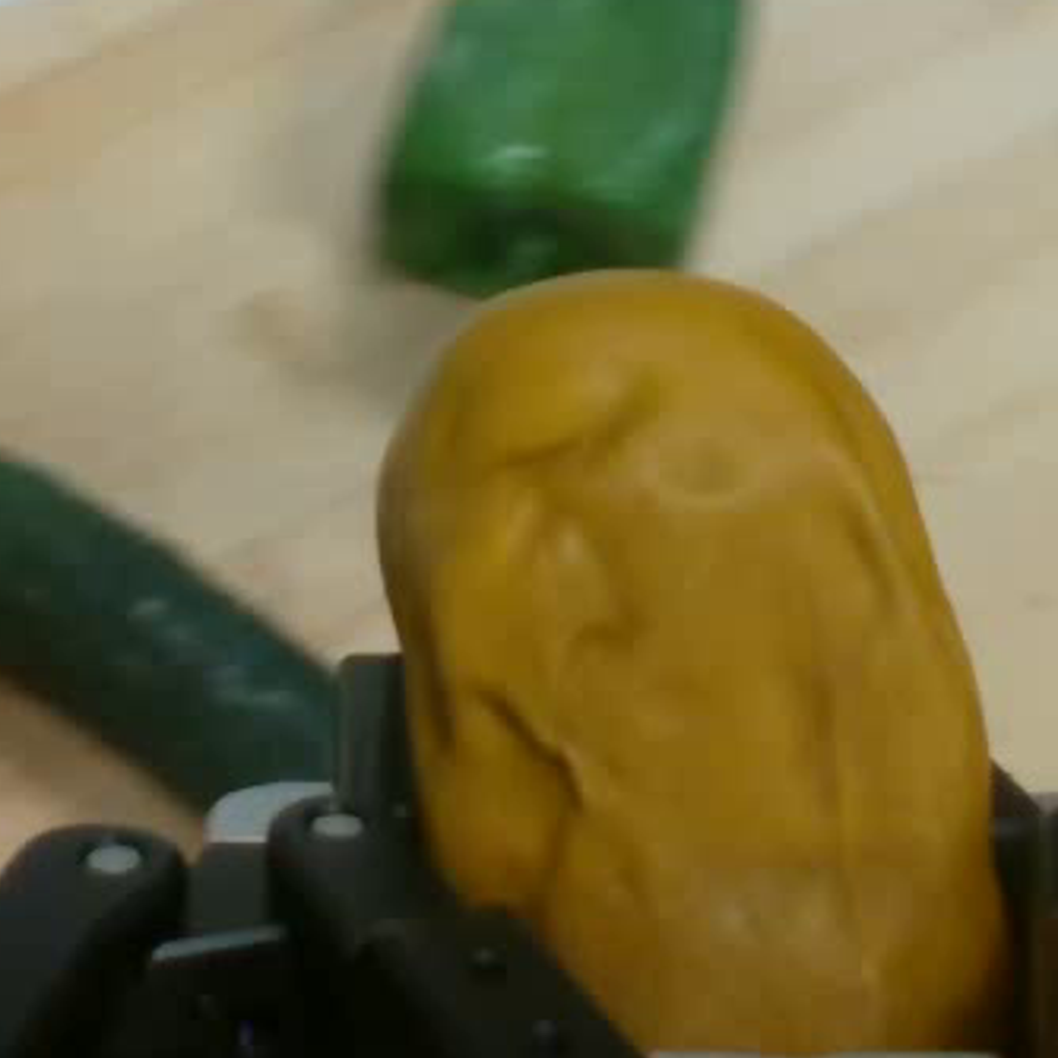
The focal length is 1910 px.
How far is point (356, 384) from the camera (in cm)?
41.5
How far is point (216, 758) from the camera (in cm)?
36.0
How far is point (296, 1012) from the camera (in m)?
0.130
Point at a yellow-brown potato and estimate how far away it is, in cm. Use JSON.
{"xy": [701, 736], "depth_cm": 13.3}
